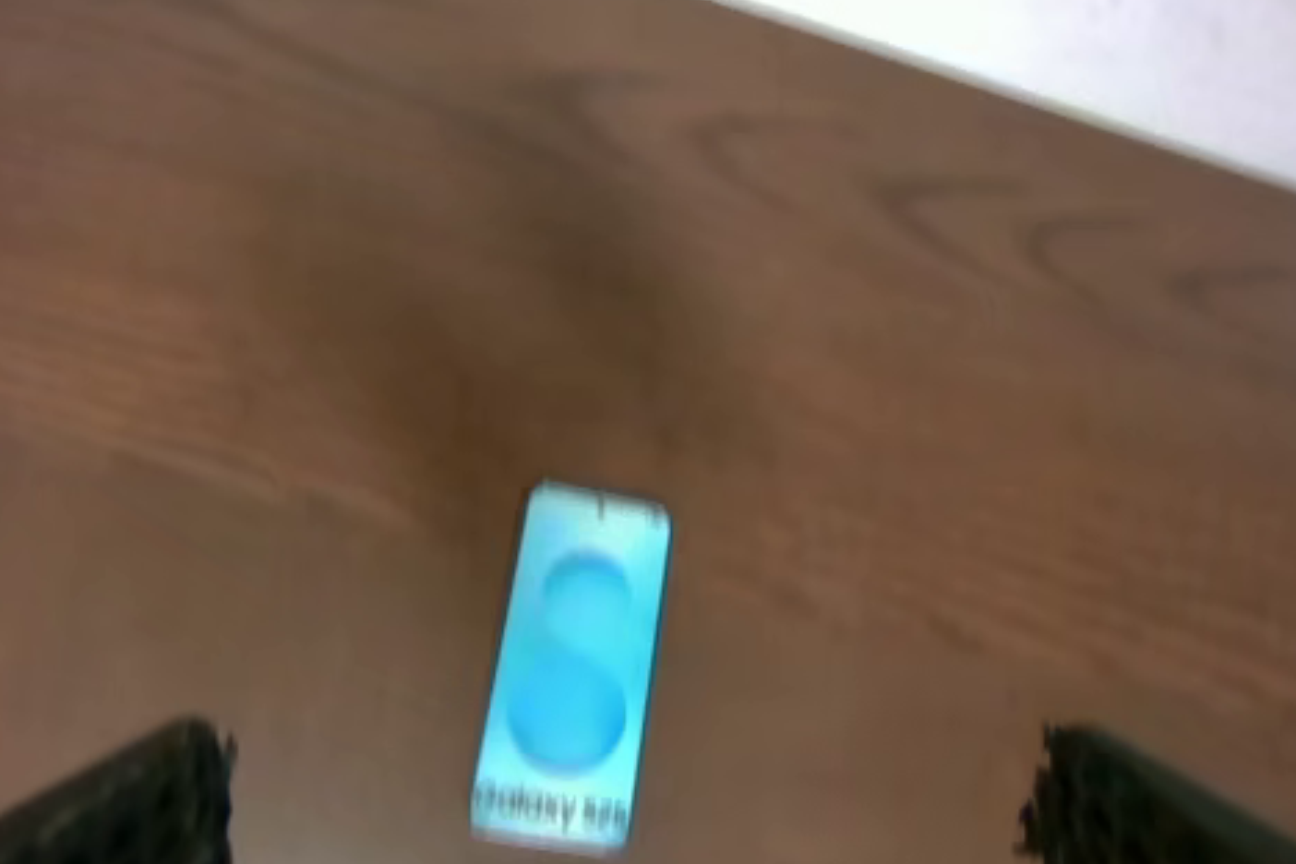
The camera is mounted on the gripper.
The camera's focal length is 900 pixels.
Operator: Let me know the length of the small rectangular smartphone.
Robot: 0.154 meters.
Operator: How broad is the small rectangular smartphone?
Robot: 0.067 meters.
